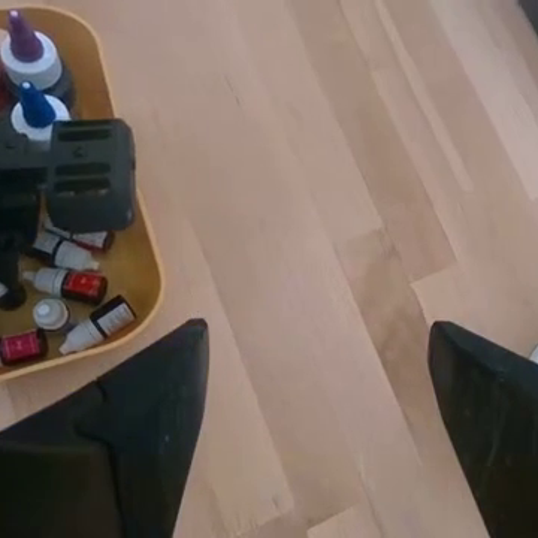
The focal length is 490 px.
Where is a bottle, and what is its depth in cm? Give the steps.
Pixel: (112, 314)
Endpoints: (61, 352), (129, 305)
Apparent size = √((129 − 61)² + (352 − 305)²) = 83 px
True size ≈ 5.0 cm
Depth = focal length × true size ÷ apparent size = 490 × 5.0 ÷ 83 = 29.5 cm
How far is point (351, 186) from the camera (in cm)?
38.5
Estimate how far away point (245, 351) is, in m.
0.332
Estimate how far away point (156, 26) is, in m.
0.386
